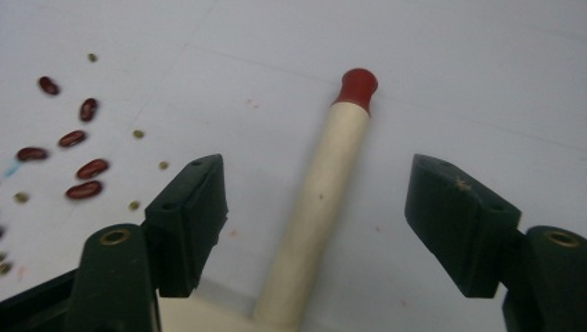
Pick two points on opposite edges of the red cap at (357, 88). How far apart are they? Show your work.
Physical span ≈ 1.9 cm
Endpoints: (342, 84), (373, 93)
Span in the image = √((373 - 342)² + (93 - 84)²) = 32 px
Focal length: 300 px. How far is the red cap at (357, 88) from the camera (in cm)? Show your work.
Depth = focal length · physical span / span in the image = 300 · 1.9 / 32 = 17.8 cm
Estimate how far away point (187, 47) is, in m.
0.203
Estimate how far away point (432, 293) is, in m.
0.140
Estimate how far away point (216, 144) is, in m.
0.172
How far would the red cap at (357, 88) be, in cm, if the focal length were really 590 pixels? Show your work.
Depth = focal length · physical span / span in the image = 590 · 1.9 / 32 = 35.0 cm
